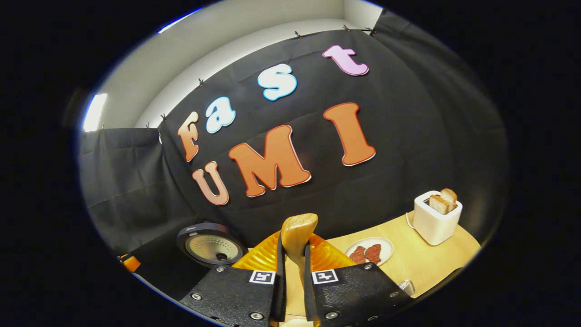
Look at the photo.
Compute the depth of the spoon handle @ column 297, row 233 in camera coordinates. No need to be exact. 109mm
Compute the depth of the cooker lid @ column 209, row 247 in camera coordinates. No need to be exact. 343mm
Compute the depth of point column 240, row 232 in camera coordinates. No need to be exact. 855mm
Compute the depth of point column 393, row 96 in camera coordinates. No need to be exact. 503mm
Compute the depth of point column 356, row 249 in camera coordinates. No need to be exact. 474mm
